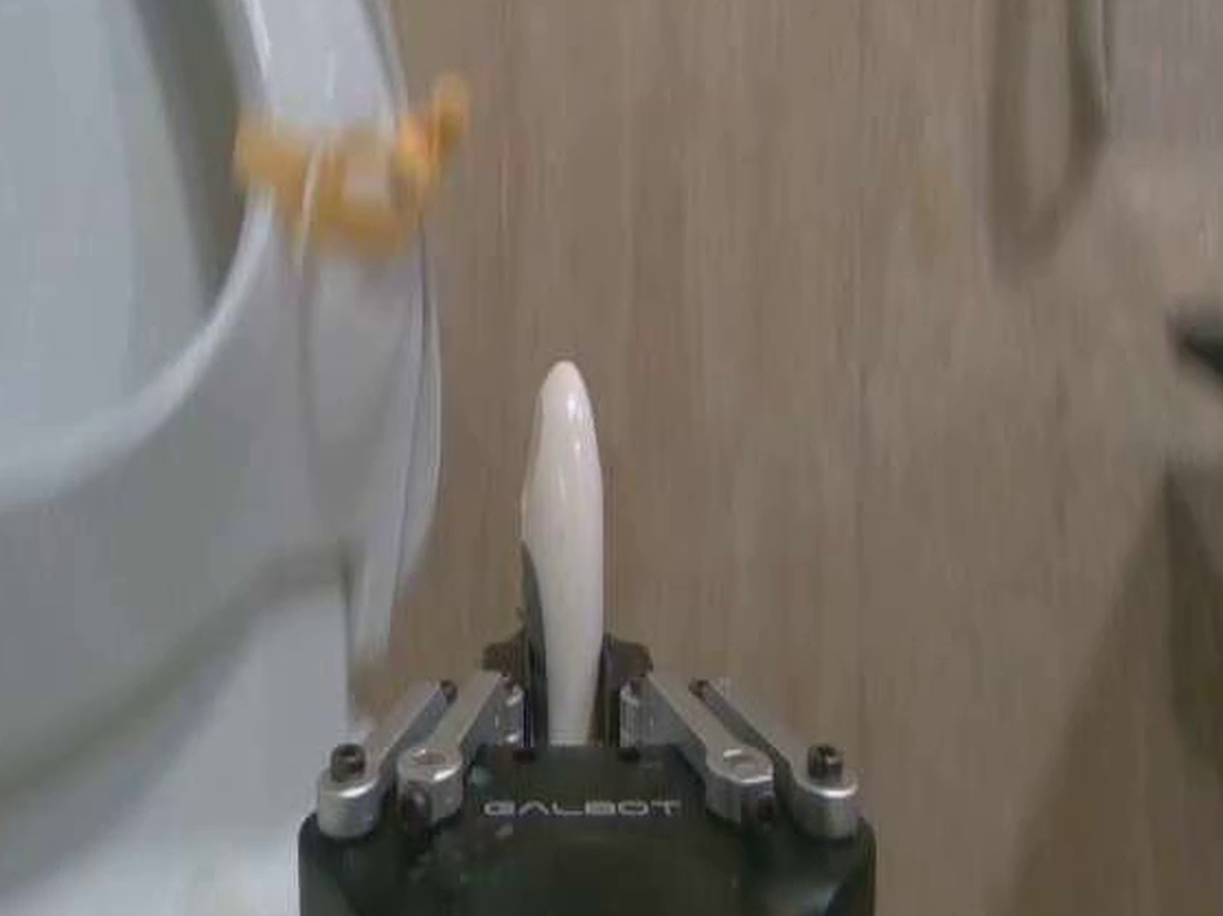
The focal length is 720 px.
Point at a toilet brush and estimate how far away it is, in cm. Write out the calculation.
Pixel: (564, 540)
Edges: (522, 554), (603, 554)
Size in pixels = 603 - 522 = 81 px
True size ≈ 2.2 cm
Depth = focal length × true size / size in pixels = 720 × 2.2 / 81 = 19.6 cm
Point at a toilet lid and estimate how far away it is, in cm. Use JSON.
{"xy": [301, 235], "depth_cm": 26.1}
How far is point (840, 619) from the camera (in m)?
0.49
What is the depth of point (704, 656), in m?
0.53
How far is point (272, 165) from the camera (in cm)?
25.9
